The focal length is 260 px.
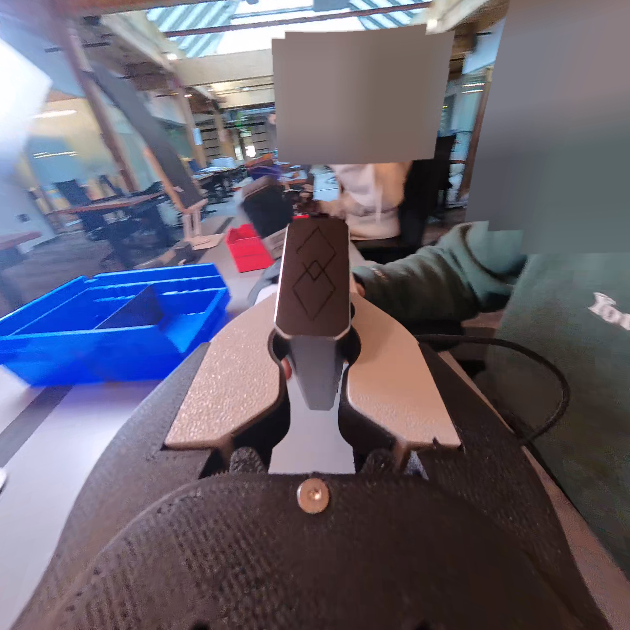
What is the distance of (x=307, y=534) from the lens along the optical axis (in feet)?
0.147

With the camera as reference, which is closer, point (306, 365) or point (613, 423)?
point (306, 365)

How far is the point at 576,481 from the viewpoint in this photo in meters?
0.209

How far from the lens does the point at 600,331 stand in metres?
0.205

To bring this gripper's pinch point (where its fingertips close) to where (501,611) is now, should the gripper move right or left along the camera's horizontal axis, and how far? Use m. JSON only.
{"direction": "right", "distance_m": 0.027}

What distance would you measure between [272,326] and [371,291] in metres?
0.303

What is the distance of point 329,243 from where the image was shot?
0.098 meters

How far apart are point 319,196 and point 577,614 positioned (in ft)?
5.940

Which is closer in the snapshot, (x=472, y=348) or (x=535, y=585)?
(x=535, y=585)

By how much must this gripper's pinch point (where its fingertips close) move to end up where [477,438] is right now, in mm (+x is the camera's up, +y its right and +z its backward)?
(-39, 40, 80)

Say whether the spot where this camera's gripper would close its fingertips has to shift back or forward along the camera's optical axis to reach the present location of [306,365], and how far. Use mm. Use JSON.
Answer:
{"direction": "back", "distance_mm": 43}

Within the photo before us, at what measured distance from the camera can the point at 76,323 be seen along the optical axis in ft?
1.658

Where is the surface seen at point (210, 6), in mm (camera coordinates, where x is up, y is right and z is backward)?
(5301, -1789, -4540)

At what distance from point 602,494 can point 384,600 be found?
267 millimetres

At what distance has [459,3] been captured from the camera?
4.480 metres

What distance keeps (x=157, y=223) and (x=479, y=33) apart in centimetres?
660.5

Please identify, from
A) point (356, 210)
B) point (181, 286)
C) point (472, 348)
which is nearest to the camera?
point (472, 348)

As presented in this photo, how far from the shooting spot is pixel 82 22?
4.028 meters

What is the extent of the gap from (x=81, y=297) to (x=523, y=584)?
68.6 centimetres

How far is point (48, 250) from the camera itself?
444.7cm

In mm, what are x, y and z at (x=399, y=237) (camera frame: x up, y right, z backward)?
(318, 347, -1088)

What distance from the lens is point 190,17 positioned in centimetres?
466.9

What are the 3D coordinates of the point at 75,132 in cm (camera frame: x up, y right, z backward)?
(326.2, -426.2, -471.3)

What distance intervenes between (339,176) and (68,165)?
20.733ft

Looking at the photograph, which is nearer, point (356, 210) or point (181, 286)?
point (181, 286)

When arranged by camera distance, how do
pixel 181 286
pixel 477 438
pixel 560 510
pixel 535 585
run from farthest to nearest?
pixel 181 286 > pixel 560 510 > pixel 477 438 > pixel 535 585

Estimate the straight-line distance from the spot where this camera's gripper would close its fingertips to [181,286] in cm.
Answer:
46.8
